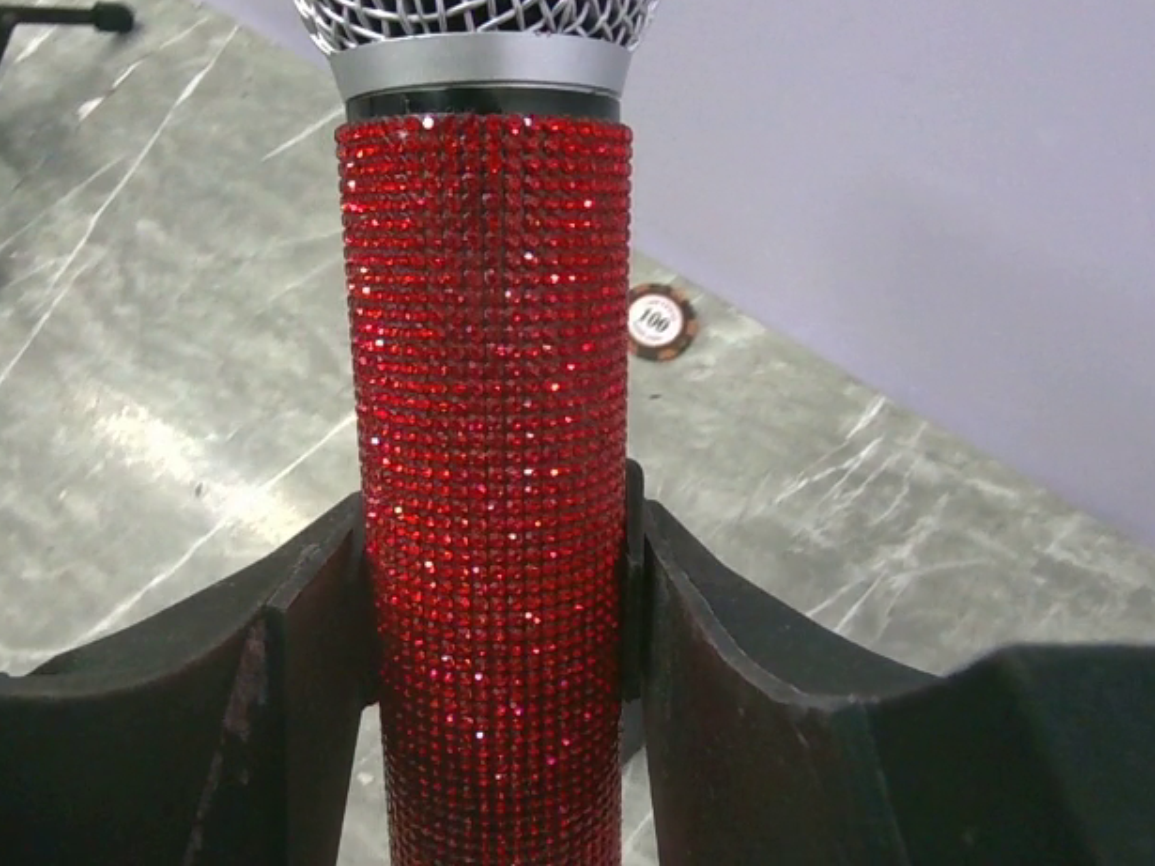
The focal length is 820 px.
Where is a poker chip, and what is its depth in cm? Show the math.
Pixel: (662, 307)
Edge pixels: (663, 284), (663, 359)
Apparent size = 359 - 284 = 75 px
Physical size: about 3.9 cm
Depth = focal length * physical size / apparent size = 820 * 3.9 / 75 = 42.6 cm
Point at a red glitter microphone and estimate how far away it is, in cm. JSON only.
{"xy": [477, 49], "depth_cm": 8.7}
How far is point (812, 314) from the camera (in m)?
0.371
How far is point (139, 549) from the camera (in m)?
0.369
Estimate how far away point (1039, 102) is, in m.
0.227
